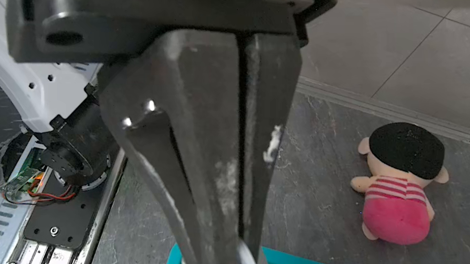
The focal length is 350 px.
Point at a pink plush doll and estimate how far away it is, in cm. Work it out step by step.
Position in the image: (403, 151)
Edge pixels: (386, 240), (412, 124)
Span in the image = √((412 - 386)² + (240 - 124)²) = 119 px
Actual span ≈ 17.3 cm
Distance from the camera = focal length × actual span / span in the image = 350 × 17.3 / 119 = 50.9 cm
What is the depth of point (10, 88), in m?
0.348
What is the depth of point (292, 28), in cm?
11.9
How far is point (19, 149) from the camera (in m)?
0.477
